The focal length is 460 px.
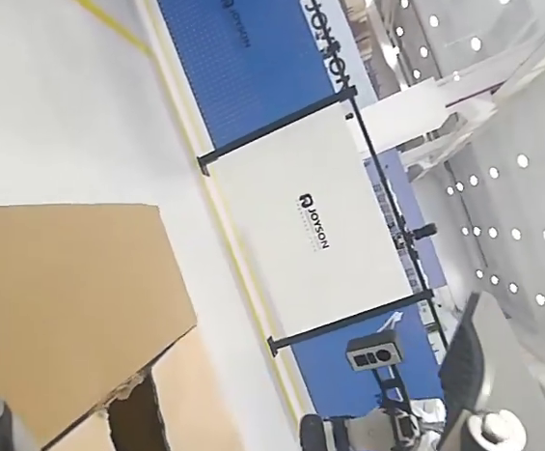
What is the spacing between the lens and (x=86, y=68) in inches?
85.87

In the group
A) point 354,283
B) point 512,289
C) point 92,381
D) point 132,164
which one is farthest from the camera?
point 512,289

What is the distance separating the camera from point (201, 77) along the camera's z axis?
324.0cm

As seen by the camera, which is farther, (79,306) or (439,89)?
(439,89)

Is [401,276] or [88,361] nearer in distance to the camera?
[88,361]

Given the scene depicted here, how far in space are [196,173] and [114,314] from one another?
289.9 centimetres

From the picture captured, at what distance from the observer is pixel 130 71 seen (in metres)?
2.694

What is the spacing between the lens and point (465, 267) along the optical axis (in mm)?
7404

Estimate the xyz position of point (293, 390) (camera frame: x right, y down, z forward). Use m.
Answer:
(0.153, 1.160, 3.172)

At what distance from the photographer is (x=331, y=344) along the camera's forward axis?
3121mm

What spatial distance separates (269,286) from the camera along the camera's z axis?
318.2 cm

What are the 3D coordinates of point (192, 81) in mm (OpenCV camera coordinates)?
(-549, -978, 3256)

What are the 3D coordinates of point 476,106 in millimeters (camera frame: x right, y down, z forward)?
(2716, -1574, 6477)

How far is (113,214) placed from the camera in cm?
31.6

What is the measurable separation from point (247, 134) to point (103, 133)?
4.103 ft

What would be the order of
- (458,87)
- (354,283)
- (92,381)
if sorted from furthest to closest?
1. (458,87)
2. (354,283)
3. (92,381)

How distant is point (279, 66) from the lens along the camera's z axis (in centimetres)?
310.5

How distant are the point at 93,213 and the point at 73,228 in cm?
2.6

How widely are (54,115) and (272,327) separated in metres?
2.003

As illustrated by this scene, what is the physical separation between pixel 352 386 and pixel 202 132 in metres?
2.025

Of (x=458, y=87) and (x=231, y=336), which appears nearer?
(x=231, y=336)

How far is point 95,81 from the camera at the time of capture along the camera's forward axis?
2.222 metres

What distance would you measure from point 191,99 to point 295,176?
0.903 m
